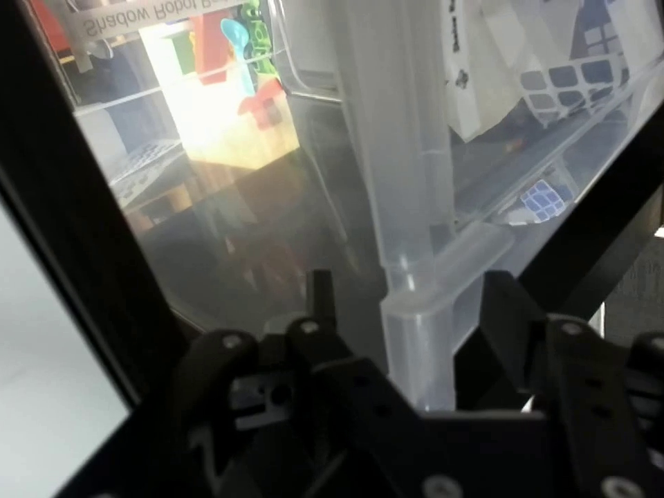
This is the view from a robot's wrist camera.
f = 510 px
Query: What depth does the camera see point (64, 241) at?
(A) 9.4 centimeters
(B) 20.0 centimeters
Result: (A)
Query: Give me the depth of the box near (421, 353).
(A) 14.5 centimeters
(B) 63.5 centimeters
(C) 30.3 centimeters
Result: (A)
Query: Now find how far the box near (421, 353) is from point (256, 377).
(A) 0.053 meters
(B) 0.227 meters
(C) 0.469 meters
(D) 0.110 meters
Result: (A)
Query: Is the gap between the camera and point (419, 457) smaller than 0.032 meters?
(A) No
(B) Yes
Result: (A)
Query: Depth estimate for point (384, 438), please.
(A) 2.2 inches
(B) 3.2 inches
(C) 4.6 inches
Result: (B)
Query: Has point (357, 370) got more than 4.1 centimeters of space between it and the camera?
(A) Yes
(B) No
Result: (A)
